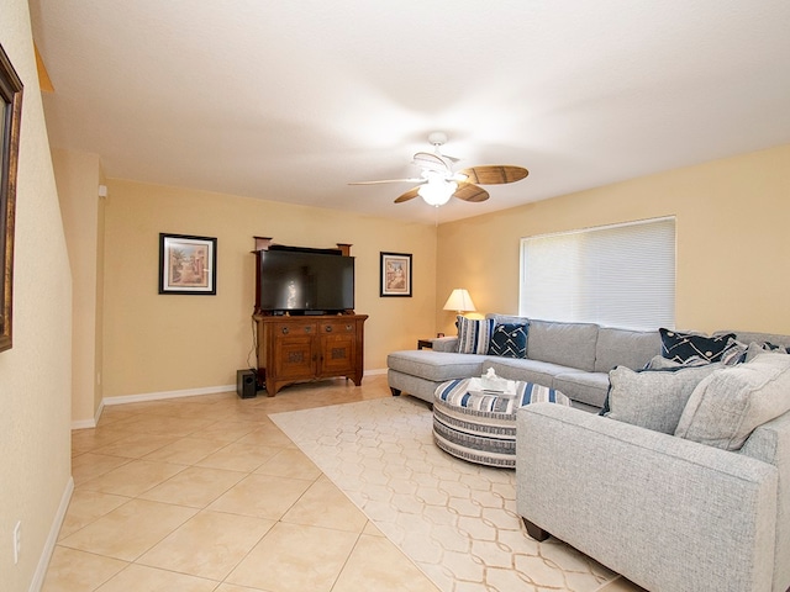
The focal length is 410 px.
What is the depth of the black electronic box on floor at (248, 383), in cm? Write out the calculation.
Edges: (246, 369), (246, 398)
Physical size ≈ 33.3 cm
Size in pixels = 398 − 369 = 29 px
Depth = focal length × physical size / size in pixels = 410 × 33.3 / 29 = 470.8 cm
